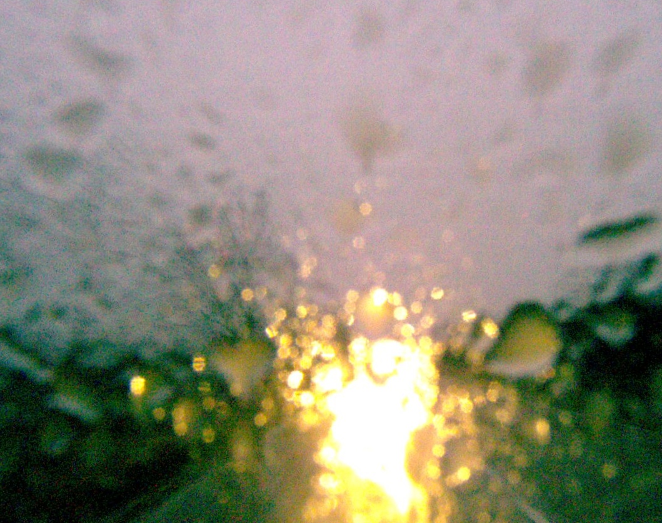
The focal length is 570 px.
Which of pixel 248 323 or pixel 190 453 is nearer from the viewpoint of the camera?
pixel 190 453

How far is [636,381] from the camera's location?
19440 millimetres

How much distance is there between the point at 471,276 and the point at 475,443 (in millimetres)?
9123

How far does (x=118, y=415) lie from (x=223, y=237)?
451 inches

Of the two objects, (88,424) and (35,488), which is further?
(88,424)

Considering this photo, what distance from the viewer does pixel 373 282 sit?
101 inches

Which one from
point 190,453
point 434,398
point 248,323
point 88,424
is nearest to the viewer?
point 190,453

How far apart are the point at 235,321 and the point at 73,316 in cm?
1177

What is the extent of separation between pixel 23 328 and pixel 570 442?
12.8 m

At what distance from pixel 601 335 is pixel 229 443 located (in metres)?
19.4

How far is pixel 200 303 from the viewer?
83.4 feet

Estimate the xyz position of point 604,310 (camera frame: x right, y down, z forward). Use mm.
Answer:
(12612, 2246, 25412)

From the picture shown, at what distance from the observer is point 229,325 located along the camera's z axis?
2582cm

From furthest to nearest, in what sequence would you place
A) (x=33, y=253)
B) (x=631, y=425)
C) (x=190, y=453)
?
(x=33, y=253)
(x=631, y=425)
(x=190, y=453)

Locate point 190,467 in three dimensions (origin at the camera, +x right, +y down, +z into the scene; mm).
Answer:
(-2389, 3511, 9412)

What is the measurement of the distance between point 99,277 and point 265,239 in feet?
45.0

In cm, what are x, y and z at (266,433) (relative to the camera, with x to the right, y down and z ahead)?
(-157, 424, 1362)

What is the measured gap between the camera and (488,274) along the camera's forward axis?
2676 millimetres

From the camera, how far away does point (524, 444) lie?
33.2 feet

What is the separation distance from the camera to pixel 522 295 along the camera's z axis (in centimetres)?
235

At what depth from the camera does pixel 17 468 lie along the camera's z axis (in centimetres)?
962

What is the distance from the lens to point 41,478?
9.59 meters

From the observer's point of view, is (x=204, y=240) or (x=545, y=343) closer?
(x=204, y=240)
